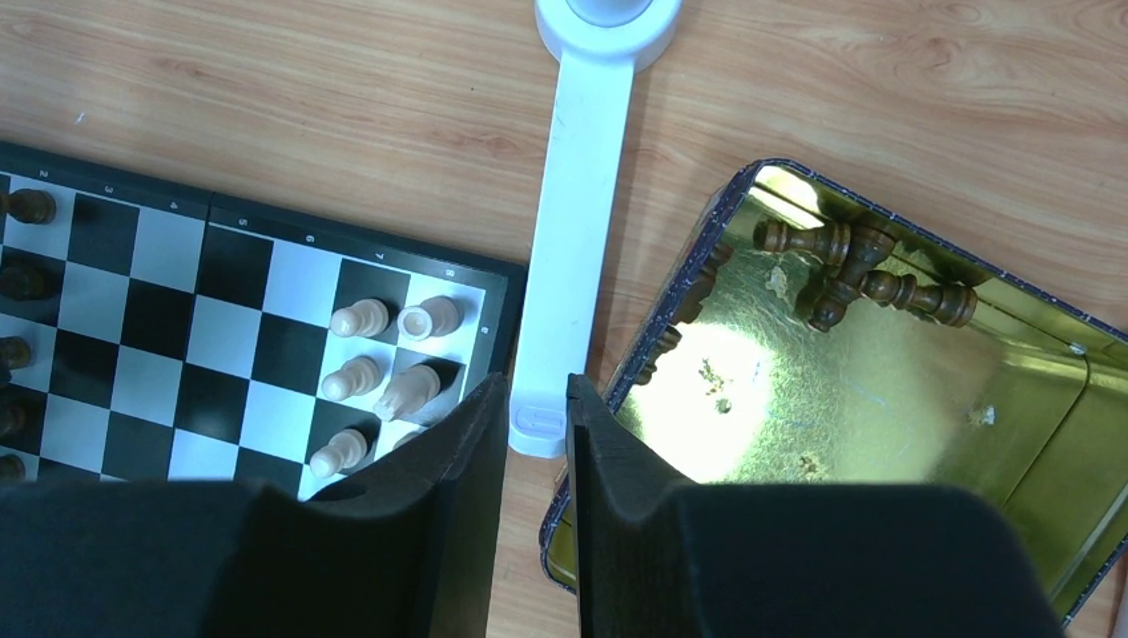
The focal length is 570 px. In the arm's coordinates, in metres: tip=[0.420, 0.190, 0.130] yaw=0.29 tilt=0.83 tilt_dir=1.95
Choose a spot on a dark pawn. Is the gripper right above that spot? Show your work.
Dark pawn: at (29, 205)
Spot straight below the gripper: (564, 354)
Error right in the picture ~ -0.234 m
Error up in the picture ~ 0.063 m
Picture right, in the arm's axes = (cos(yaw), sin(yaw)) = (cos(0.29), sin(0.29)) = (0.958, 0.286)
Picture up, in the arm's axes = (-sin(yaw), cos(yaw)) = (-0.286, 0.958)
Move = error right * picture right + error up * picture up = -0.234 * (0.958, 0.286) + 0.063 * (-0.286, 0.958) = (-0.242, -0.007) m
Goal = tip + move = (0.420, 0.190) + (-0.242, -0.007) = (0.178, 0.183) m
Distance to move = sqrt((-0.242)**2 + (-0.007)**2) = 0.242 m
Lined up (within 0.02 m)? 0.242 >= 0.02, so no
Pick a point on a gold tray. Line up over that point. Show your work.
Gold tray: at (894, 399)
Spot straight below the gripper: (564, 354)
Error right in the picture ~ 0.138 m
Error up in the picture ~ -0.019 m
Picture right, in the arm's axes = (cos(yaw), sin(yaw)) = (cos(0.29), sin(0.29)) = (0.958, 0.286)
Picture up, in the arm's axes = (-sin(yaw), cos(yaw)) = (-0.286, 0.958)
Move = error right * picture right + error up * picture up = 0.138 * (0.958, 0.286) + (-0.019) * (-0.286, 0.958) = (0.138, 0.021) m
Goal = tip + move = (0.420, 0.190) + (0.138, 0.021) = (0.558, 0.211) m
Distance to move = sqrt(0.138**2 + 0.021**2) = 0.140 m
Lined up already (within 0.02 m)? 0.140 >= 0.02, so no
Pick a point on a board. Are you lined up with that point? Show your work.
Board: at (166, 391)
Spot straight below the gripper: (564, 354)
Error right in the picture ~ -0.182 m
Error up in the picture ~ -0.020 m
Picture right, in the arm's axes = (cos(yaw), sin(yaw)) = (cos(0.29), sin(0.29)) = (0.958, 0.286)
Picture up, in the arm's axes = (-sin(yaw), cos(yaw)) = (-0.286, 0.958)
Move = error right * picture right + error up * picture up = -0.182 * (0.958, 0.286) + (-0.020) * (-0.286, 0.958) = (-0.169, -0.071) m
Goal = tip + move = (0.420, 0.190) + (-0.169, -0.071) = (0.251, 0.119) m
Distance to move = sqrt((-0.169)**2 + (-0.071)**2) = 0.183 m
Lined up (within 0.02 m)? 0.183 >= 0.02, so no
